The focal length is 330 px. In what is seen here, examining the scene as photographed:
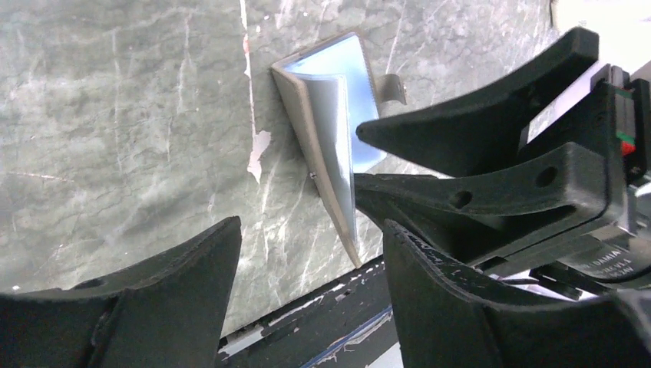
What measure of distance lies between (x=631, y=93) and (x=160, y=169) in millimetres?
209

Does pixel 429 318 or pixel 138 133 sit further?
pixel 138 133

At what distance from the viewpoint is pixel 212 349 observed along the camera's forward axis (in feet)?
0.36

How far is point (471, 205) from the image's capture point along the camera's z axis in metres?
0.13

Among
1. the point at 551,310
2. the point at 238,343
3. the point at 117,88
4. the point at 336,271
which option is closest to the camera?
the point at 551,310

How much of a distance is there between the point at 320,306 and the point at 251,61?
20.0 cm

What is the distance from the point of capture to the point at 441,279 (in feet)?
0.27

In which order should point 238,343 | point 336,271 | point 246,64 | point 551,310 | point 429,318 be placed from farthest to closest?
point 336,271 > point 238,343 > point 246,64 > point 429,318 > point 551,310

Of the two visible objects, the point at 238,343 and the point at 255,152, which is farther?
the point at 238,343

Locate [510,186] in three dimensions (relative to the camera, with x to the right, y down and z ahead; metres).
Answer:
(0.066, 0.000, 0.116)

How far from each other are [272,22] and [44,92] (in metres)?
0.12

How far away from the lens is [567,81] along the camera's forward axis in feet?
0.46

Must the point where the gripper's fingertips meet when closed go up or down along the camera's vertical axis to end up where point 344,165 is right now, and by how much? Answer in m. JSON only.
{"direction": "up", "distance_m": 0.028}

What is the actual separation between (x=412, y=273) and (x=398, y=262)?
0.63 inches

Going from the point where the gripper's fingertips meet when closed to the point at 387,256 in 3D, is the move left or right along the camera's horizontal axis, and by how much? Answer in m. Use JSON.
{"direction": "right", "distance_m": 0.031}

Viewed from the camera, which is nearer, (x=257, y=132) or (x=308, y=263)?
(x=257, y=132)

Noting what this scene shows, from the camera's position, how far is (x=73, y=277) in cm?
15.8

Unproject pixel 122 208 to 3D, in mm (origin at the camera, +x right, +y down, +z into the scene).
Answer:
(-102, 11, 165)

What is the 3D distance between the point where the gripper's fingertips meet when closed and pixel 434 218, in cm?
6.2

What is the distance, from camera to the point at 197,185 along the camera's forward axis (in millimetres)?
188

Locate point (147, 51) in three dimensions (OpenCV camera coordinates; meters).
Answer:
(-0.085, -0.064, 0.157)

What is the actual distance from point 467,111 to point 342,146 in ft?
0.22

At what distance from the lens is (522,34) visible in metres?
0.42

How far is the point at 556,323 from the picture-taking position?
0.139 ft

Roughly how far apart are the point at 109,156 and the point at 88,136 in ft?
0.04

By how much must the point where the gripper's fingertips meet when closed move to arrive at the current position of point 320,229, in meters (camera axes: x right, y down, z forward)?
(0.003, 0.017, 0.112)

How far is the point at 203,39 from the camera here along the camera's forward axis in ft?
0.57
